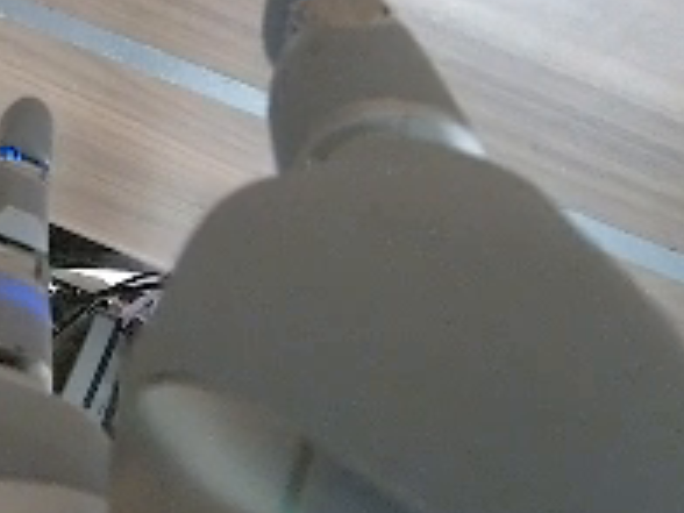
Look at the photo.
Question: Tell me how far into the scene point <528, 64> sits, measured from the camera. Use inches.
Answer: 9.8

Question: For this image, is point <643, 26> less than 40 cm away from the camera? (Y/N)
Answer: Y.

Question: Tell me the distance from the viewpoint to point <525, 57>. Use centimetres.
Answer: 24.7

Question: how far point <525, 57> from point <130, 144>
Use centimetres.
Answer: 17.7

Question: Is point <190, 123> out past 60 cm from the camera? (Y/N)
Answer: N.

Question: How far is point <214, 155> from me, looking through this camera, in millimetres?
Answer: 346

